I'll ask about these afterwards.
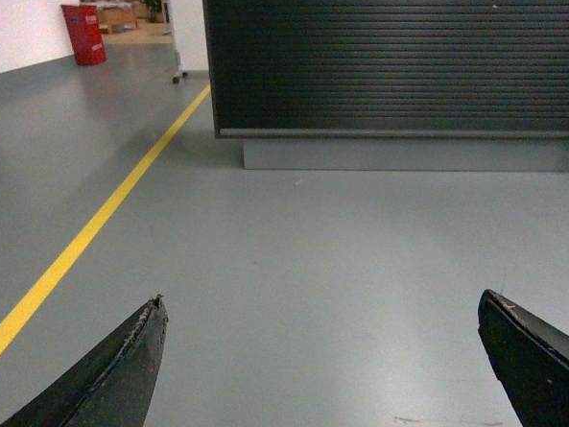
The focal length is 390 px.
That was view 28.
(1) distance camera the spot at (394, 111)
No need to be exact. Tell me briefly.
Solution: About 1.4m.
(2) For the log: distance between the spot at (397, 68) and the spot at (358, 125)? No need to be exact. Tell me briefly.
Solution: 0.2m or so.
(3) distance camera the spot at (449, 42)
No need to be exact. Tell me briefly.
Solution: Maybe 1.3m.
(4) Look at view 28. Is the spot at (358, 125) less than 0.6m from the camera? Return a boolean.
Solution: false
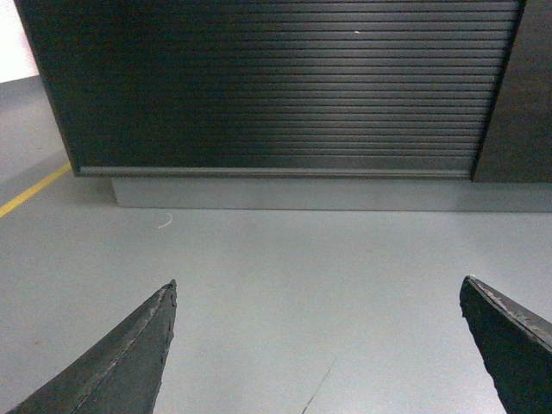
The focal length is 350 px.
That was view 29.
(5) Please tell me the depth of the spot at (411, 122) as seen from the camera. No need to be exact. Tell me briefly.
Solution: 1.0m.
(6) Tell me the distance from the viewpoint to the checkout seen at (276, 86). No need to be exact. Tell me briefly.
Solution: It's 1.0m away.
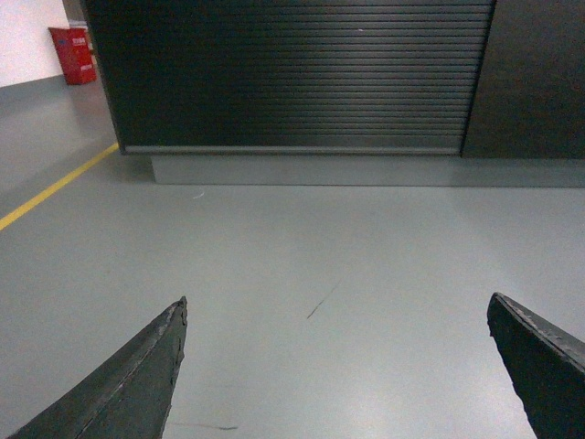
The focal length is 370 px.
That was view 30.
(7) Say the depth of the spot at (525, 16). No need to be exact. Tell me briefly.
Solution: Roughly 1.1m.
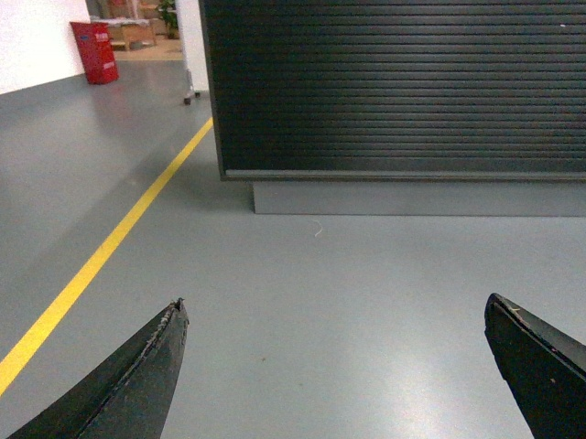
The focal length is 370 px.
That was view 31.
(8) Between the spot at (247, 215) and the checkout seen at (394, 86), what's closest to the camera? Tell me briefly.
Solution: The checkout seen at (394, 86) is closest.
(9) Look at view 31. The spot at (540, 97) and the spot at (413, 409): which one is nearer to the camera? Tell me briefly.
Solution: Looks like the spot at (413, 409).
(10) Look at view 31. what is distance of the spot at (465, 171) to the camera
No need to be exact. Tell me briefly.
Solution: Close to 1.2m.
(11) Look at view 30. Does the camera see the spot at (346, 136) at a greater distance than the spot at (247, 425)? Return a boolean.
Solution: true
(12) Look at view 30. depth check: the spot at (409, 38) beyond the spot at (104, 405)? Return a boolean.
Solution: true
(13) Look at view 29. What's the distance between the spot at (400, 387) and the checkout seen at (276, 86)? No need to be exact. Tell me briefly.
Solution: Looks like 0.8m.
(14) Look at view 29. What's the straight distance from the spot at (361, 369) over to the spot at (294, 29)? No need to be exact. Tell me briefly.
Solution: Somewhere around 0.9m.
